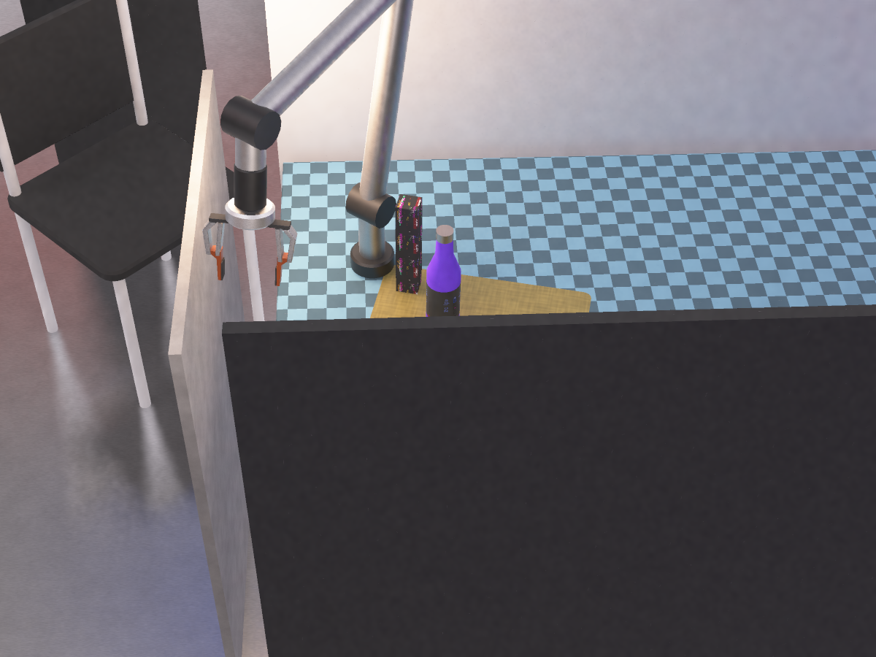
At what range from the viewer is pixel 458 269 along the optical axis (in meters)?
2.283

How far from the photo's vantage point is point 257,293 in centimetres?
337.7

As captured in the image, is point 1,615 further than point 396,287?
Yes

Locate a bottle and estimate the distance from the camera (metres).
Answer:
(443,277), 2.269 metres

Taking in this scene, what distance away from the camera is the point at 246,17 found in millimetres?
4503

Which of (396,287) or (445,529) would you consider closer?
(445,529)

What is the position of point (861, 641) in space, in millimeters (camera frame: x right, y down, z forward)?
(713, 527, 2227)

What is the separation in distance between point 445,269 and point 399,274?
18.1 cm

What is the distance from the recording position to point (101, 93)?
3.172 m

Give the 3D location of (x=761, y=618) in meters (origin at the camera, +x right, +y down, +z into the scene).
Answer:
(0.529, 0.474, 2.159)

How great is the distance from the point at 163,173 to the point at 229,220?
1169 mm

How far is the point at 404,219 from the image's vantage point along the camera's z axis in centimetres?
232.5

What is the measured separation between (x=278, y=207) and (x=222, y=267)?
1679mm

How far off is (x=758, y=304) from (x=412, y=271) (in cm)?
64.4

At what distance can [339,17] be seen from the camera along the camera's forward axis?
82.03 inches

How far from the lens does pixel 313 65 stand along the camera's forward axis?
2.046 metres

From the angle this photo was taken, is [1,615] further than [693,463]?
Yes

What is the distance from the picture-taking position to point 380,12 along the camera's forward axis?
2113 millimetres
